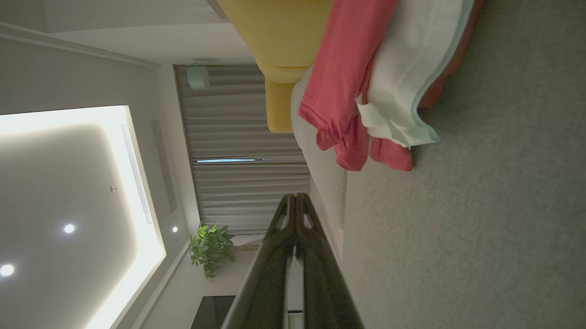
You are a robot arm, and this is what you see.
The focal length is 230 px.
- point (x=58, y=31) depth from viewpoint (m): 1.5
- nearer the camera, the garment located at (x=366, y=91) or point (x=194, y=306): garment located at (x=366, y=91)
- nearest to cam (point (x=184, y=167)|point (x=98, y=147)): point (x=98, y=147)
- larger camera distance point (x=417, y=277) or point (x=238, y=151): point (x=238, y=151)
- the garment located at (x=366, y=91) → point (x=58, y=31) length (m): 2.4
